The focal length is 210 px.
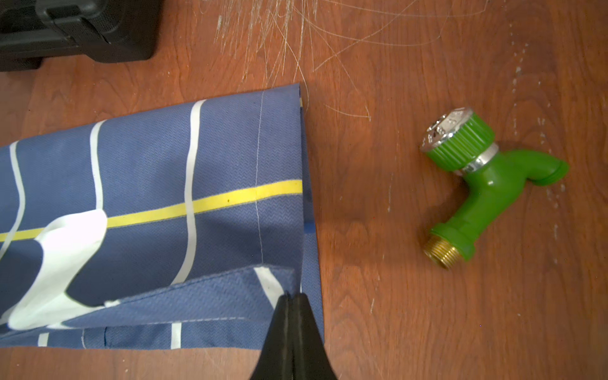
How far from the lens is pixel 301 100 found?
0.20 meters

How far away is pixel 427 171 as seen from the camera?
0.565ft

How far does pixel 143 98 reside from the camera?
225 millimetres

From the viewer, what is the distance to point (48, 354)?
0.20 m

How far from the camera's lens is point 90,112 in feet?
0.77

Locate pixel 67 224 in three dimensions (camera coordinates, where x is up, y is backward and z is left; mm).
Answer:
(-32, -198, 212)

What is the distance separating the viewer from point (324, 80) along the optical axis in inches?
7.79

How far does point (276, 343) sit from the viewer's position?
0.208 feet

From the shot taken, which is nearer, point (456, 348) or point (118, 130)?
point (456, 348)

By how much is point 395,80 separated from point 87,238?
0.31m

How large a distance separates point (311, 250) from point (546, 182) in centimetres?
17.7

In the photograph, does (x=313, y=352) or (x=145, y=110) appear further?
(x=145, y=110)

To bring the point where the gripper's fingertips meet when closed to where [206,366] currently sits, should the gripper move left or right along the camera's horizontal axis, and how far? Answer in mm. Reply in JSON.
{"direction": "left", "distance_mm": 73}

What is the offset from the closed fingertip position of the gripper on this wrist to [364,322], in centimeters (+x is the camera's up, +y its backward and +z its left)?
(-4.6, -6.7, -5.2)

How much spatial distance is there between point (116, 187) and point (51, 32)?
0.514ft

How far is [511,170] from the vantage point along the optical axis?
144 millimetres

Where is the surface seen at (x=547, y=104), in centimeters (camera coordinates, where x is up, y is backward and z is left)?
(6.1, -16.8, -19.9)

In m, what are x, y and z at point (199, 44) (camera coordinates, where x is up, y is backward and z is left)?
(0.142, -0.226, 0.102)

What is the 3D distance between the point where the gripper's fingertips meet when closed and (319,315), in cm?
8.6

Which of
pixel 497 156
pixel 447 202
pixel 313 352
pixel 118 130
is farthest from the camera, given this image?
pixel 118 130

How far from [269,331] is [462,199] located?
0.17 metres

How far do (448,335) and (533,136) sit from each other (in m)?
0.16

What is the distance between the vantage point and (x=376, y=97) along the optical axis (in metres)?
0.19

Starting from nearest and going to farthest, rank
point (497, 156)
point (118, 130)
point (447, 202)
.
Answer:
point (497, 156), point (447, 202), point (118, 130)

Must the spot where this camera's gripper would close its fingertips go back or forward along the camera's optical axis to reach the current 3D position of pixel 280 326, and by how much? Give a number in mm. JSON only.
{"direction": "back", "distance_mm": 26}

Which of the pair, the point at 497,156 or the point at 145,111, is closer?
the point at 497,156

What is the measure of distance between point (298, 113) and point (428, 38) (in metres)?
0.14
